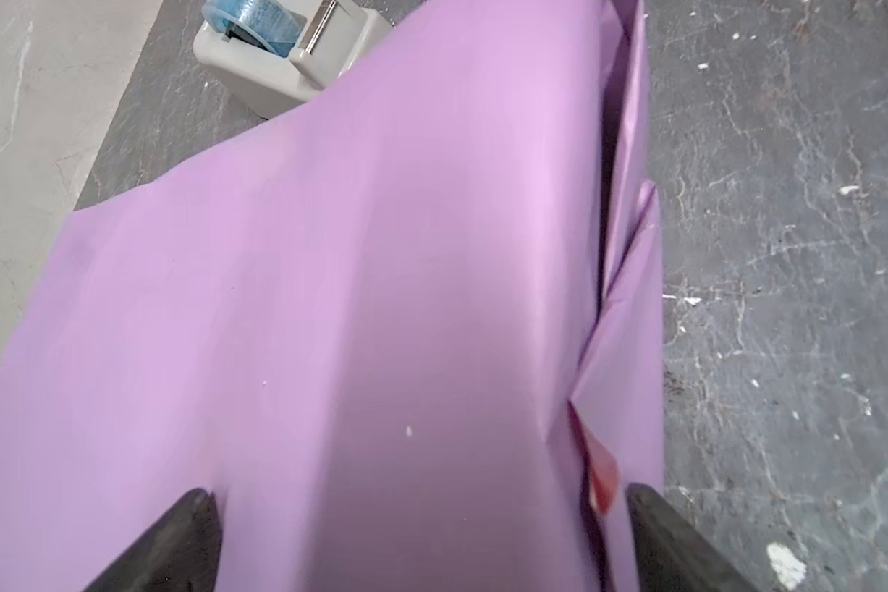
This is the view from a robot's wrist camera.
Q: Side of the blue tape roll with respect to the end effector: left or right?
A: Left
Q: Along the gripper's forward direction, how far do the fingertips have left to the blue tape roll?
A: Approximately 196 millimeters
